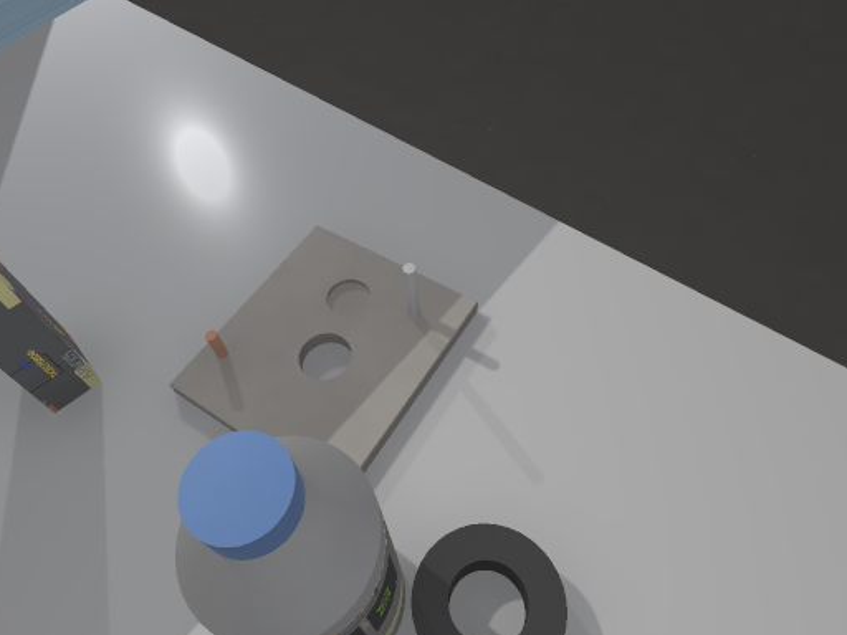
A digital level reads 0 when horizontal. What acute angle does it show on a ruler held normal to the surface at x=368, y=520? 34°
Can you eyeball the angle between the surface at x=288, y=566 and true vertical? 33°
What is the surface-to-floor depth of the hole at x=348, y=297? 0.004 m
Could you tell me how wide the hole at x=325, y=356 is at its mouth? 0.028 m
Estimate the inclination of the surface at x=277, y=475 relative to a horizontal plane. 0°
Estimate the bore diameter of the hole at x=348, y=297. 0.025 m
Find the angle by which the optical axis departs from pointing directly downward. 33°
